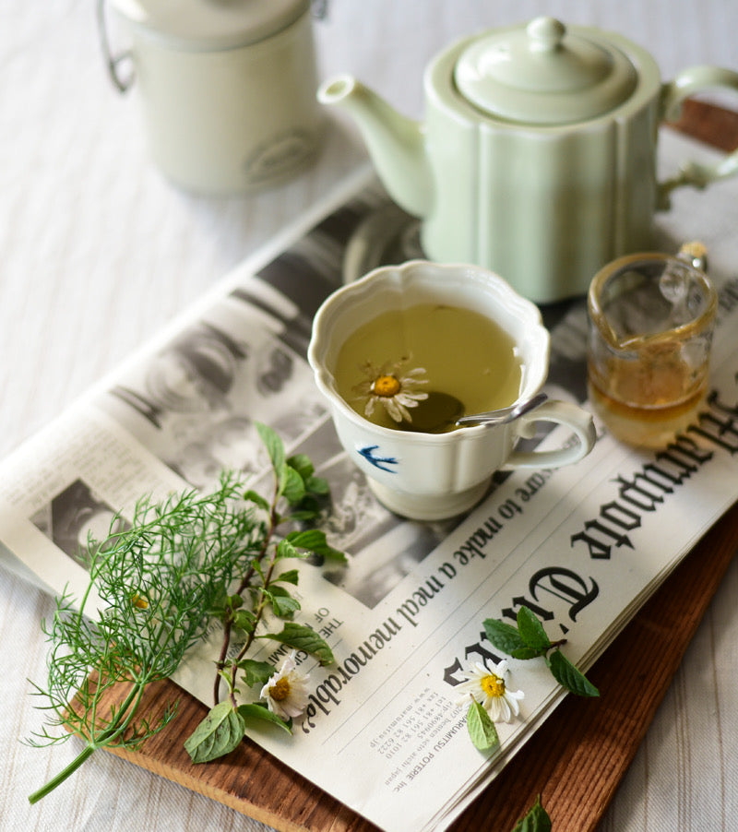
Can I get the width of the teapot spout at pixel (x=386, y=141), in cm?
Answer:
2.7 cm
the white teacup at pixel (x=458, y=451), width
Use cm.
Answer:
9.7 cm
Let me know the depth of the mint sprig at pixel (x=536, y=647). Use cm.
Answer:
50.9 cm
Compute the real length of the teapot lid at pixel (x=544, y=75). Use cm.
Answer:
7.9 cm
